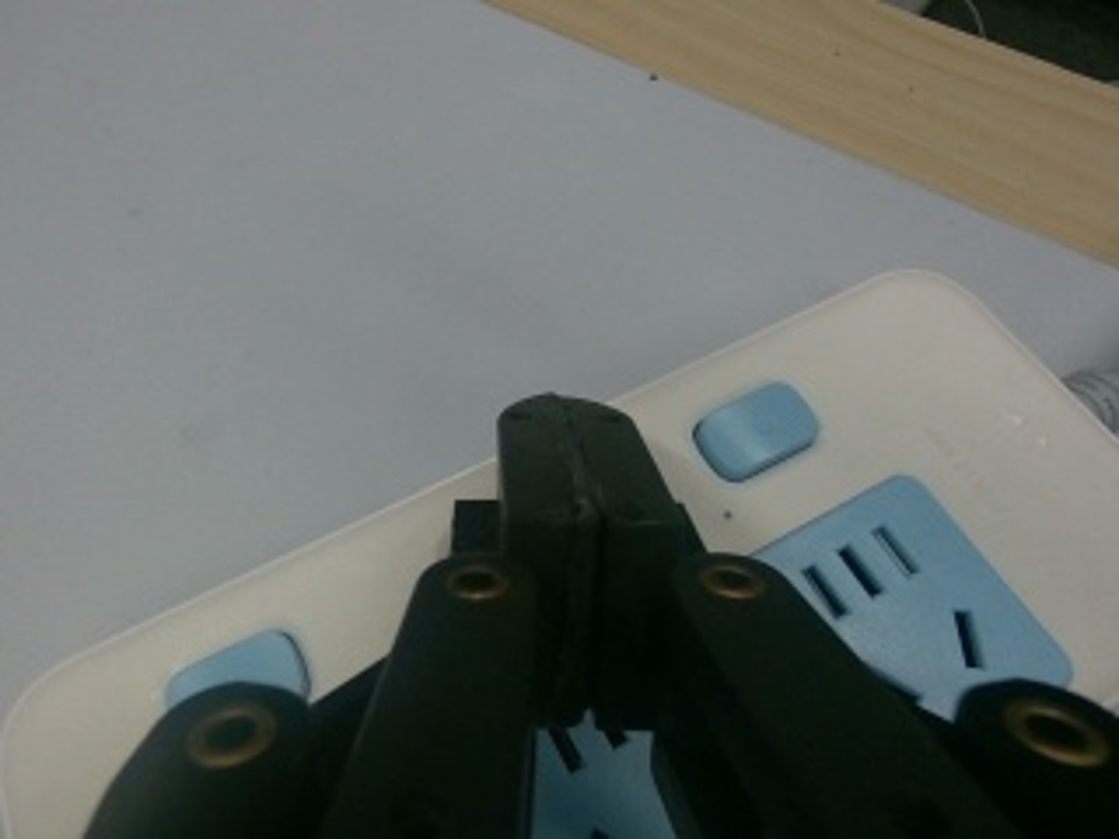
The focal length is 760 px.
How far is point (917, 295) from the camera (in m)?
0.13
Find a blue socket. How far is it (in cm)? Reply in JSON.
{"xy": [921, 585], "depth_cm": 10.6}
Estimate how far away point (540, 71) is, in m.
0.20
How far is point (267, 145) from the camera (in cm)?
19.1
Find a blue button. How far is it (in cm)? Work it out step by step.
Location: (757, 428)
Edge pixels: (702, 459), (804, 404)
Span in the image = sqrt((804 - 702)^2 + (459 - 404)^2) = 116 px
Physical span ≈ 1.8 cm
Depth = focal length * physical span / span in the image = 760 * 1.8 / 116 = 11.8 cm
